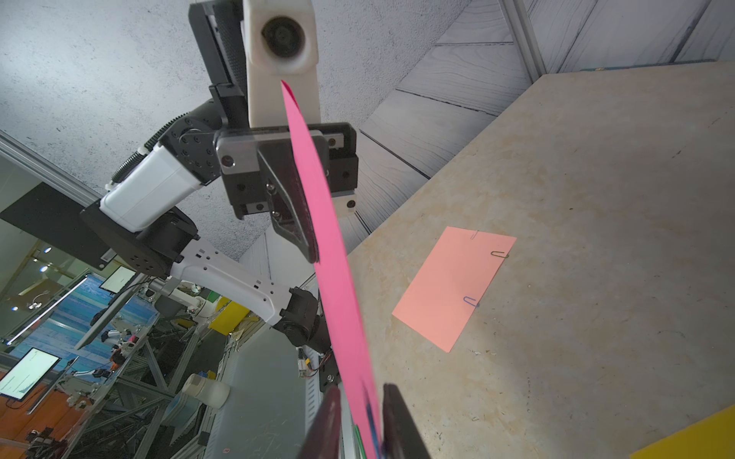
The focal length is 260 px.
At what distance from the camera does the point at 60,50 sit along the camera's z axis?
1.594 ft

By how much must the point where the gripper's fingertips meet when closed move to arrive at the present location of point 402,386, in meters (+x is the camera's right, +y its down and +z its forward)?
(0.061, 0.155, 0.303)

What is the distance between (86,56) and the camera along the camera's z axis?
0.495 meters

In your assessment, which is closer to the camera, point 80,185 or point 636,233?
point 636,233

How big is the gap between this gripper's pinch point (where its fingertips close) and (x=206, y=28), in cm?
25.1

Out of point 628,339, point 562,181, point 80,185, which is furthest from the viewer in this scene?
point 80,185

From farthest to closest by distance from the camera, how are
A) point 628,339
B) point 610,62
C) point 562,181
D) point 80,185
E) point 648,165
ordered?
point 80,185, point 610,62, point 562,181, point 648,165, point 628,339

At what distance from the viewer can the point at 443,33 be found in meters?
0.583

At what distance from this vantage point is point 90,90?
521mm

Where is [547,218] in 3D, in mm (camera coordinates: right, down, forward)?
(284, -37, 397)

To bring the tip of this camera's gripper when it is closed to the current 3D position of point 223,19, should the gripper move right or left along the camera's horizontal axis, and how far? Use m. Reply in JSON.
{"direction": "left", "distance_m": 0.099}

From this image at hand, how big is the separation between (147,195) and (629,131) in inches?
26.81

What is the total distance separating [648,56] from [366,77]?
50.9cm

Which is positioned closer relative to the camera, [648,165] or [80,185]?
[648,165]

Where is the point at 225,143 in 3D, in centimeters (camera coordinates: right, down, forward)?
(-8.4, -5.7, 15.7)

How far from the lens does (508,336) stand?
33.8 centimetres

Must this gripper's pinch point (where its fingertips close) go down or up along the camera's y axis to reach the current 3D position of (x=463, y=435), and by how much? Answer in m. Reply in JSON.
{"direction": "down", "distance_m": 0.164}

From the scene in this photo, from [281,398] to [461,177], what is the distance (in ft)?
2.037

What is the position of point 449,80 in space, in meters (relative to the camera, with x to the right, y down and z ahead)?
(0.208, -0.367, 0.621)

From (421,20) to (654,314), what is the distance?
0.628 meters

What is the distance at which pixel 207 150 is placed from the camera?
10.20 inches

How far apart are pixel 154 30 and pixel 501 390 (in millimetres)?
807

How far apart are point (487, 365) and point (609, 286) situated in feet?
0.537

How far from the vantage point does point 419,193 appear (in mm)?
680

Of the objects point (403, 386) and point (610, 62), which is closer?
point (403, 386)

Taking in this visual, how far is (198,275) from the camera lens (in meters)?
0.423

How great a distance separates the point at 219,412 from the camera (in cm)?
72.6
